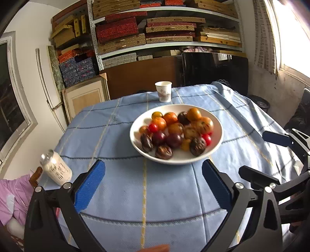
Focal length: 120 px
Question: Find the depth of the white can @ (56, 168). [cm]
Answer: ~20.6 cm

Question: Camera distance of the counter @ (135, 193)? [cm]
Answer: ~21.6 cm

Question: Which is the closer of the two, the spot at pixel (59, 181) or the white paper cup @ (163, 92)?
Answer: the spot at pixel (59, 181)

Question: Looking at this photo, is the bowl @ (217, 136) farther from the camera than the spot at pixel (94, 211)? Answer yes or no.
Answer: yes

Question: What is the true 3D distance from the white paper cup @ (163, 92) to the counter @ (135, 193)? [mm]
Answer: ~416 mm

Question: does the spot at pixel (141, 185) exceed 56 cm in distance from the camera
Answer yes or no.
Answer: no

